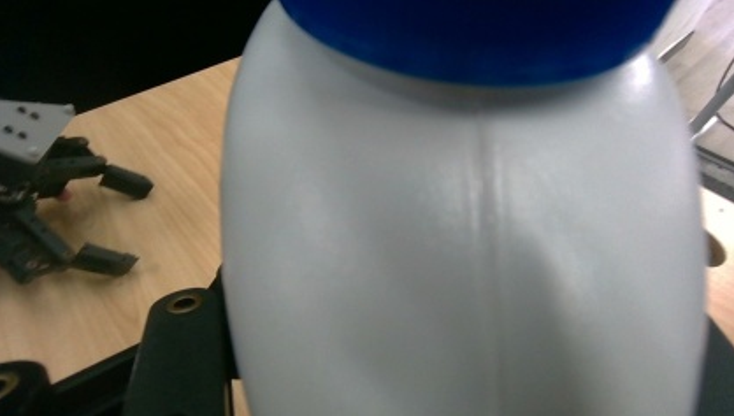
measured depth of the spot at pixel (21,250) ... 25.6 cm
the spot at pixel (62,279) camera depth ... 31.1 cm
the spot at pixel (95,100) camera distance ... 72.0 cm
the spot at pixel (50,165)-the spot at pixel (223,76) closer to camera ... The spot at pixel (50,165)
est. distance the spot at pixel (62,279) to the spot at pixel (141,283) ... 6.6 cm
distance camera to the spot at pixel (120,237) ... 34.0 cm
the spot at pixel (141,283) z-depth ... 31.2 cm
